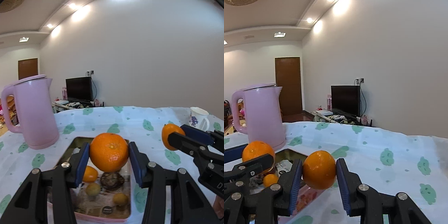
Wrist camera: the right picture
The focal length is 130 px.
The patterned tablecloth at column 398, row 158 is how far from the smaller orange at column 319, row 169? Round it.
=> Around 0.32 meters, point to point.
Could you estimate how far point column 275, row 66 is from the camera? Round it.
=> Point column 275, row 66 sits about 3.91 meters away.
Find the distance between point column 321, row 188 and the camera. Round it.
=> 0.11 meters.
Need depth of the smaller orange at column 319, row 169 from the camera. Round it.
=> 0.11 meters or so.
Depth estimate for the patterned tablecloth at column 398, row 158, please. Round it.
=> Roughly 0.34 meters from the viewpoint.
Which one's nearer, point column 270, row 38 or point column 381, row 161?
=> That's point column 381, row 161.
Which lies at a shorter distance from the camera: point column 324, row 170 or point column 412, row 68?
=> Point column 324, row 170 is closer.
